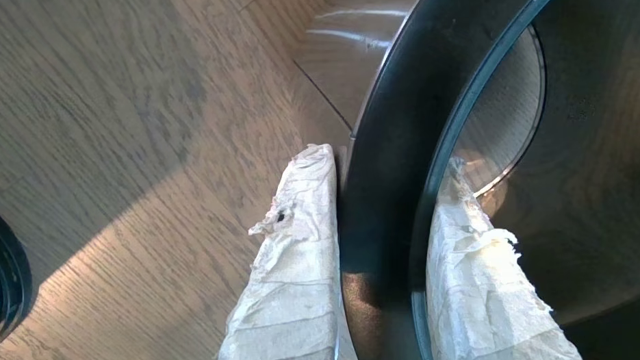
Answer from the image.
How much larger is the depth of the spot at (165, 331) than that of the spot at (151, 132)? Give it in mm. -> 74 mm
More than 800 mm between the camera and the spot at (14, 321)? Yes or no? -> no
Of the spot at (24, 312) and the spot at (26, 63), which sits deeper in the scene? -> the spot at (24, 312)
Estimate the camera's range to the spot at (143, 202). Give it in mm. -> 487 mm
